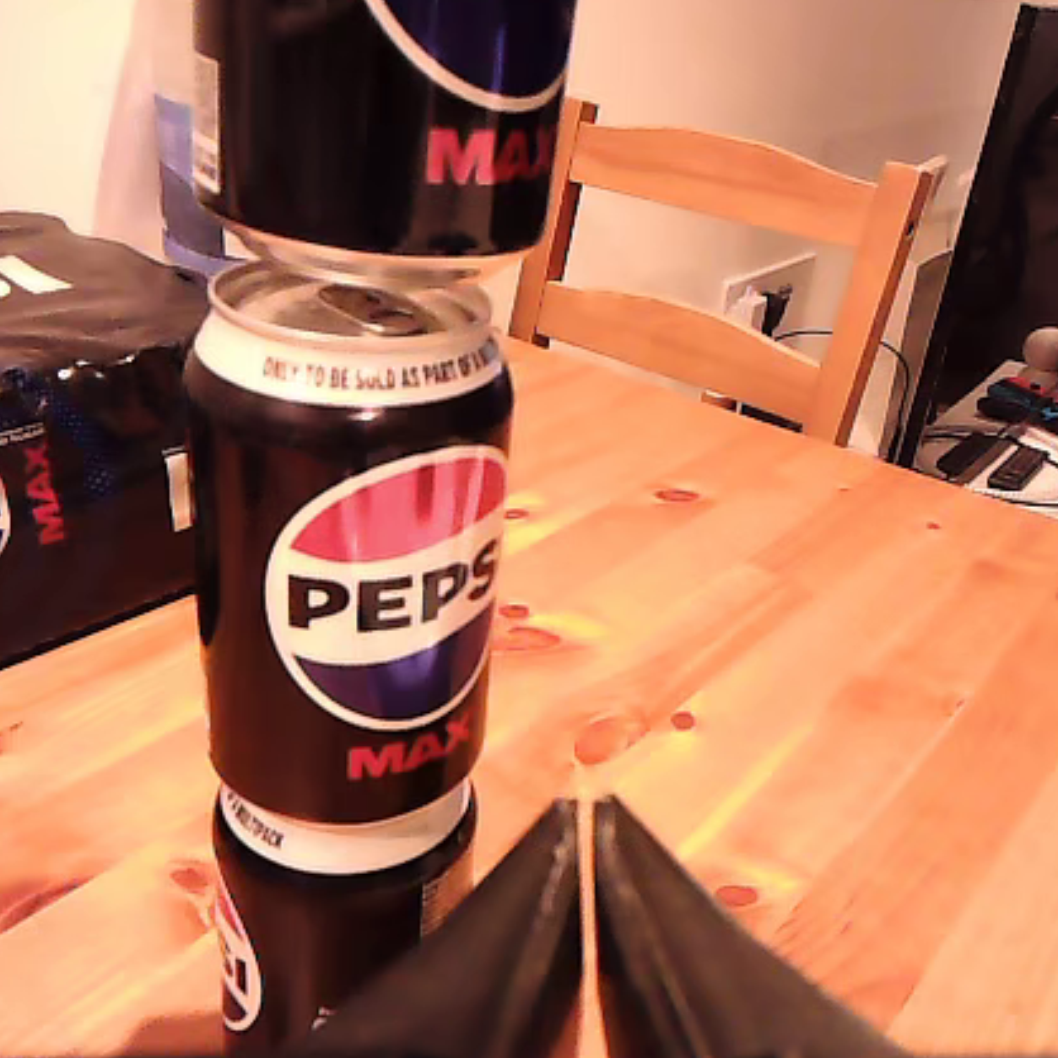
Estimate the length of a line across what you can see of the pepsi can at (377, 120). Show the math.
True size: about 6.0 cm
Opposite edges: (196, 120), (558, 120)
Size in the image = 558 - 196 = 362 px
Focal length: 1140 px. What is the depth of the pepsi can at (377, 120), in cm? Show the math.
Depth = focal length * true size / size in the image = 1140 * 6.0 / 362 = 18.9 cm
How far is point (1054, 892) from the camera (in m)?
0.427
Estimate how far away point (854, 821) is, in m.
0.451
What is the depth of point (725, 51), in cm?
131.2
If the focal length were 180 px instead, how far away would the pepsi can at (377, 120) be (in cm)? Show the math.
Depth = focal length * true size / size in the image = 180 * 6.0 / 362 = 3.0 cm
